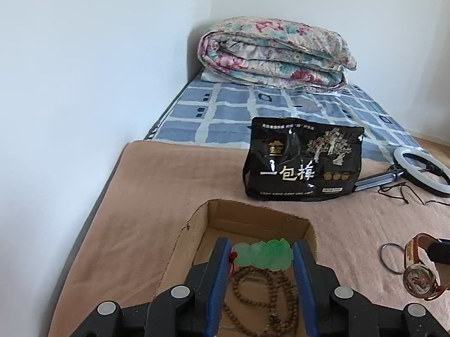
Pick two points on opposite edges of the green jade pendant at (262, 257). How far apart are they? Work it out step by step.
Real span ≈ 1.4 cm
Edges: (261, 241), (264, 269)
Span in pixels = sqrt((264 - 261)^2 + (269 - 241)^2) = 28 px
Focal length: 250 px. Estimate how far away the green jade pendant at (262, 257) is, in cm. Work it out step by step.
Depth = focal length * real span / span in pixels = 250 * 1.4 / 28 = 12.5 cm
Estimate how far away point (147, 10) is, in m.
0.466
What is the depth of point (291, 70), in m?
1.061
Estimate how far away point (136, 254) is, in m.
0.330
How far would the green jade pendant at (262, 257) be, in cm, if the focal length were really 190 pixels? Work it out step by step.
Depth = focal length * real span / span in pixels = 190 * 1.4 / 28 = 9.5 cm
